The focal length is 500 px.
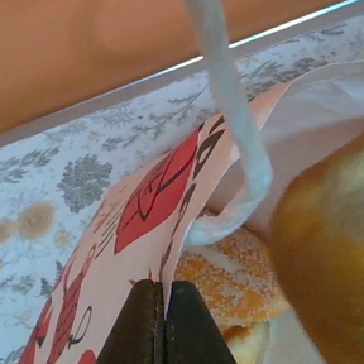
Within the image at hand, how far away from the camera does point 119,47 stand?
1.674ft

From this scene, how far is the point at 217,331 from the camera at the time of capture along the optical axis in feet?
0.242

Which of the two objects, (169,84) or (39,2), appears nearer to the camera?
(39,2)

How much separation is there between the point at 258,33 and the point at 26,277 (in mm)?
333

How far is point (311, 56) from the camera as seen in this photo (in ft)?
1.491

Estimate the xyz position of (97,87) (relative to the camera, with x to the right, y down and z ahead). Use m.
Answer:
(-0.097, -0.107, 0.552)

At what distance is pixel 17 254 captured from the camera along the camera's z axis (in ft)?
1.494

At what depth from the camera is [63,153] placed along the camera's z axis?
50.2 centimetres

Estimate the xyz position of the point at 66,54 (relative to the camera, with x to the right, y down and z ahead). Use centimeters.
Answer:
(-12.3, -13.5, 50.9)

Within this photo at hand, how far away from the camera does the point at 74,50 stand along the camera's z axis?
19.94 inches

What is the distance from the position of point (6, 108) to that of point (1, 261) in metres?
0.191

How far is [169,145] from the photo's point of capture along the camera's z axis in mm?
458

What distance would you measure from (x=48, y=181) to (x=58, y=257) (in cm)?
8.8

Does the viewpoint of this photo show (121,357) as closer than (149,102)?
Yes

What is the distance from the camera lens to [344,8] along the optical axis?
18.66 inches

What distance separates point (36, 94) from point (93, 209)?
17.8cm

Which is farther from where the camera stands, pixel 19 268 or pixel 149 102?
pixel 149 102
